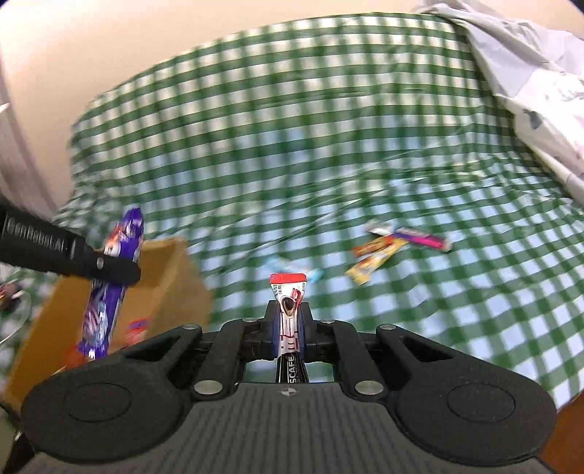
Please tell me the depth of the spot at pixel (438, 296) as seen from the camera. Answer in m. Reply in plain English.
About 0.358 m from the camera.
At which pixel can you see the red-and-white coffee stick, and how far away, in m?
(289, 313), 0.120 m
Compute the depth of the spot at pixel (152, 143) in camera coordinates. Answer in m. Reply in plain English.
About 0.615 m from the camera.
